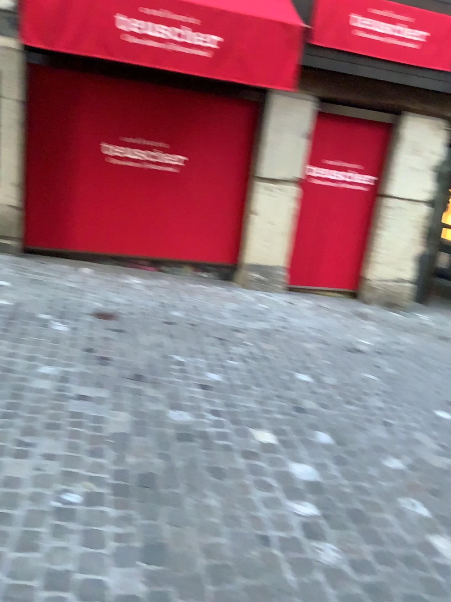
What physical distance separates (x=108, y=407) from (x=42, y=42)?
3.12m

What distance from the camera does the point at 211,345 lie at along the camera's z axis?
387cm

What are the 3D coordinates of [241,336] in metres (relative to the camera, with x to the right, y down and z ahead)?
(0.15, 0.35, 4.22)

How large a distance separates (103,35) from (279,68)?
154 cm

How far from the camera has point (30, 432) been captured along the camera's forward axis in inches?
88.3

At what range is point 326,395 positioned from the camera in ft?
11.0

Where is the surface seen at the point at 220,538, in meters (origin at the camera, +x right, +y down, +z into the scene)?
(-0.01, 0.89, 1.82)

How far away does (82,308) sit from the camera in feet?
13.5

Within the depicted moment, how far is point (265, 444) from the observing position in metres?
2.56

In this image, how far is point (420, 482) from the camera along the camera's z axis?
98.2 inches

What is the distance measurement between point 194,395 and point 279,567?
134 centimetres

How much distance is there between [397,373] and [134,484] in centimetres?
268

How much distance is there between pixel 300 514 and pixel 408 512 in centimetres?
54

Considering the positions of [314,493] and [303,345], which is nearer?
[314,493]

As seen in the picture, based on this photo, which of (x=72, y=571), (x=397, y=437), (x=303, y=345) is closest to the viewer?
(x=72, y=571)

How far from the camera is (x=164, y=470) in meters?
2.17

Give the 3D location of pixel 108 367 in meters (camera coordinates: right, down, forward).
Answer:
(-0.73, 0.45, 3.13)

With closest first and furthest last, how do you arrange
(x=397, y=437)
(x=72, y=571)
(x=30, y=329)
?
(x=72, y=571) < (x=397, y=437) < (x=30, y=329)

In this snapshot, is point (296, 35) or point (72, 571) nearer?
point (72, 571)

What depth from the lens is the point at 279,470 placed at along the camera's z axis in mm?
2348

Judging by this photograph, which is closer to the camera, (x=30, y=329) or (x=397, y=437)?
(x=397, y=437)

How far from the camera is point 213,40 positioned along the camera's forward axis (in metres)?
4.27

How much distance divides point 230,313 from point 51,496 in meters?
3.10
